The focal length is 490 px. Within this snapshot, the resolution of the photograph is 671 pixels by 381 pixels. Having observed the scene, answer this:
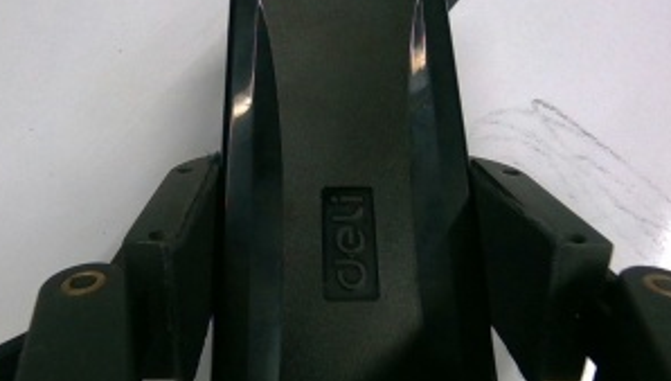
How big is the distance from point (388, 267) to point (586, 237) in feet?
0.091

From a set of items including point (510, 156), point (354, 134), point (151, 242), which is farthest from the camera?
point (510, 156)

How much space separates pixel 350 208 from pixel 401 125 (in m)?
0.018

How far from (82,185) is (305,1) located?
0.085 metres

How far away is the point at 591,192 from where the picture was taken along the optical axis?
0.415ft

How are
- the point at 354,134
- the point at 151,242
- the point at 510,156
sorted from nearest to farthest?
the point at 151,242 → the point at 354,134 → the point at 510,156

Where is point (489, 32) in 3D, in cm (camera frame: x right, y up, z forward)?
(4.4, 4.5, 14.0)

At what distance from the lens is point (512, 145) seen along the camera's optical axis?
13.0 centimetres

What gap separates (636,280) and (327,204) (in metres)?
0.044

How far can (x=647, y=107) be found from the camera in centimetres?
13.3

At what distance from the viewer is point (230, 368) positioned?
0.073m

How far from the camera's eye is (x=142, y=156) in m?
0.135

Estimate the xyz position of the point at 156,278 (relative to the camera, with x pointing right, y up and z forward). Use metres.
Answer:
(-0.024, -0.012, 0.064)

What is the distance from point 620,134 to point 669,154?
0.040ft

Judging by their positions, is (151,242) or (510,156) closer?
(151,242)

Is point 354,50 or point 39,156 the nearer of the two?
point 354,50

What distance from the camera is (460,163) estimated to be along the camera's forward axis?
8.6 centimetres

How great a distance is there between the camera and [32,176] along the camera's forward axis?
5.29 inches

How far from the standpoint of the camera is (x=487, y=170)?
8.9 cm

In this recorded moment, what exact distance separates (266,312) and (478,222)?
0.124 ft

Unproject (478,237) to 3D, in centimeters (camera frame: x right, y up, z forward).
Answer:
(2.3, -0.8, 8.3)

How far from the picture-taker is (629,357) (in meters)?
0.061

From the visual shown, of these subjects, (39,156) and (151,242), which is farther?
(39,156)
